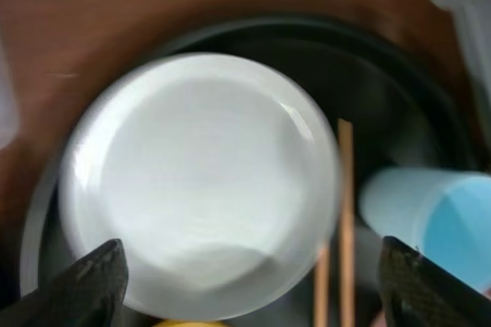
- which direction does the black tray at pixel (366, 83) need to be dragged to reach the light blue cup, right or left?
- right
- The light blue cup is the goal: which vertical direction on screen gets the black tray at pixel (366, 83) there?
- down
